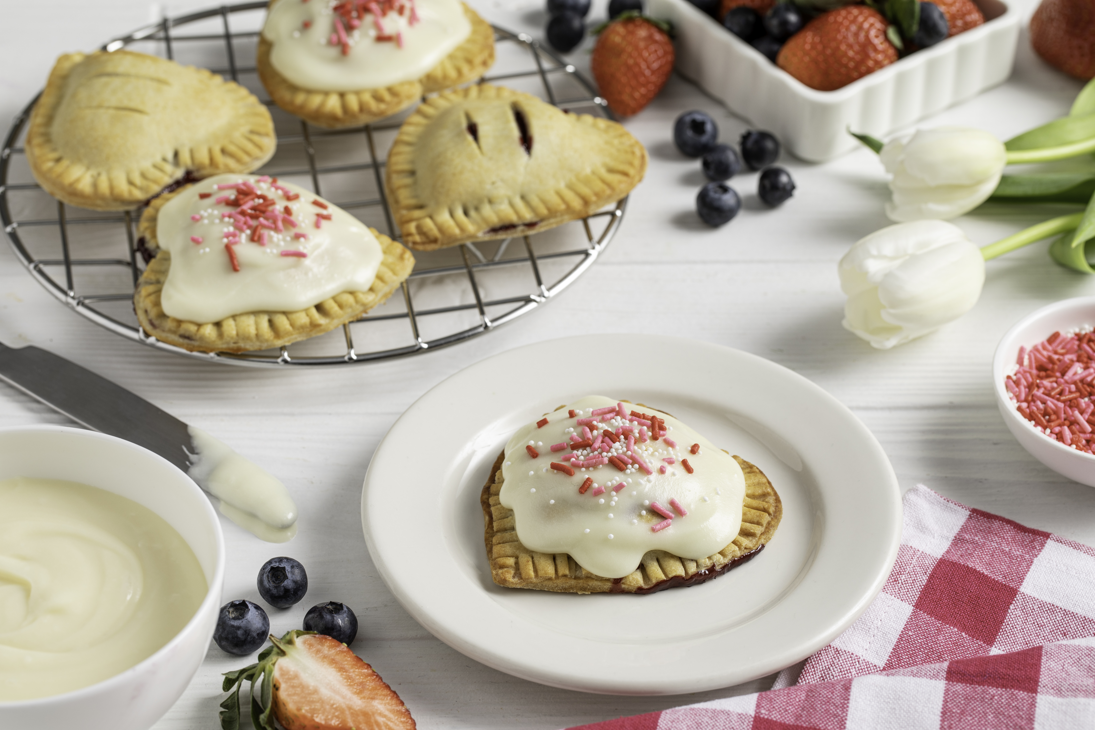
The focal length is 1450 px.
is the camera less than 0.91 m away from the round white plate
yes
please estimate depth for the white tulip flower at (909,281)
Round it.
0.54 m
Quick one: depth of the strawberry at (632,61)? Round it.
0.67 m
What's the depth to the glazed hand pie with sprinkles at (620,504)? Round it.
0.46 m
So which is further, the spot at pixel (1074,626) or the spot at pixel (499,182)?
the spot at pixel (499,182)
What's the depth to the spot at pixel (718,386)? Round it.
0.52 m
